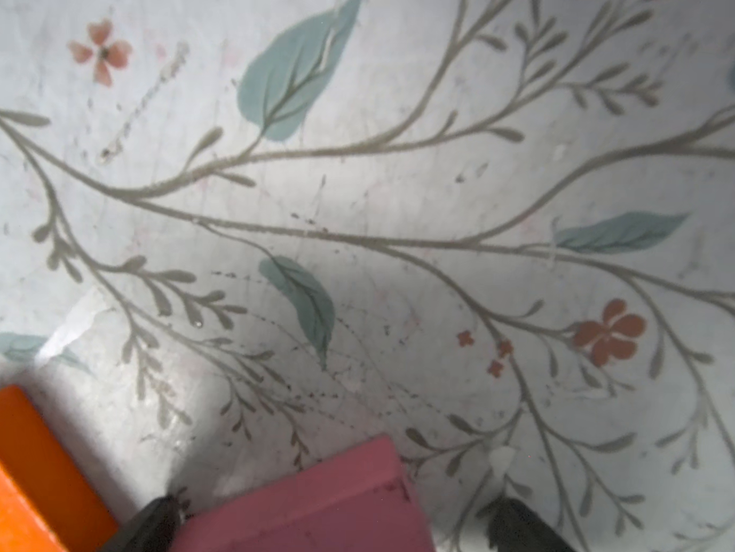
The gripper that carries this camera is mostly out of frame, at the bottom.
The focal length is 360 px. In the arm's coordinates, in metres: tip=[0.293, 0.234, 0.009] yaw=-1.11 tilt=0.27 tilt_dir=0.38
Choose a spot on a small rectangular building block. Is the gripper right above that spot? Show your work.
Small rectangular building block: pixel (299, 533)
Going straight down, the gripper lands at: (343, 520)
Error right in the picture: about -0.011 m
Error up in the picture: about 0.008 m (measured in the arm's xy plane; from this camera angle, the point appears below the landing spot)
Picture right, in the arm's axes = (cos(yaw), sin(yaw)) = (cos(-1.11), sin(-1.11)) = (0.445, -0.896)
Picture up, in the arm's axes = (-sin(yaw), cos(yaw)) = (0.896, 0.445)
Move = error right * picture right + error up * picture up = -0.011 * (0.445, -0.896) + 0.008 * (0.896, 0.445) = (0.002, 0.013) m
New position = tip + move = (0.293, 0.234) + (0.002, 0.013) = (0.295, 0.247) m
Length of the move = sqrt(0.002^2 + 0.013^2) = 0.013 m
Lined up (within 0.02 m)? 0.013 < 0.02, so yes
